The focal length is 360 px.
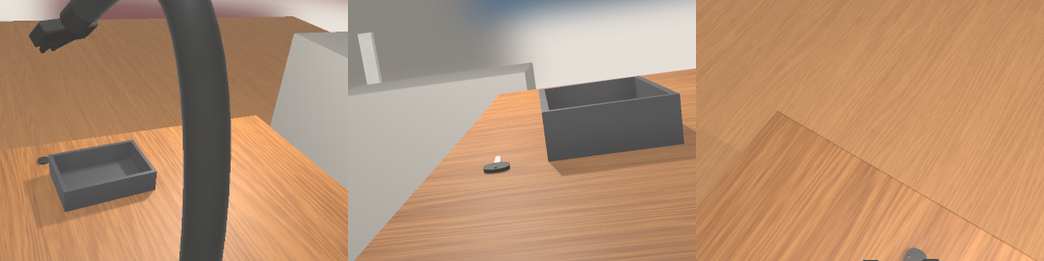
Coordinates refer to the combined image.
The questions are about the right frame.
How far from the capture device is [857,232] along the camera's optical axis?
44.8cm

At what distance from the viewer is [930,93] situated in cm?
156.9

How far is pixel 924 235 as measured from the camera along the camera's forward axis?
1.422 ft

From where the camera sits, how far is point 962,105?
4.984 ft

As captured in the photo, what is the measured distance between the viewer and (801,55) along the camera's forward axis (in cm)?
176.1

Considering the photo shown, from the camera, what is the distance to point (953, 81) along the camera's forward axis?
1.58 meters

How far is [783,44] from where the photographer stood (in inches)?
71.08

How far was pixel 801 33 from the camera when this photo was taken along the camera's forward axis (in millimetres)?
1818

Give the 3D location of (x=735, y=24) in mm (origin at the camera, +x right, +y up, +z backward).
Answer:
(-657, 519, -1905)

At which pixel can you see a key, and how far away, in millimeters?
(914, 260), 419 millimeters
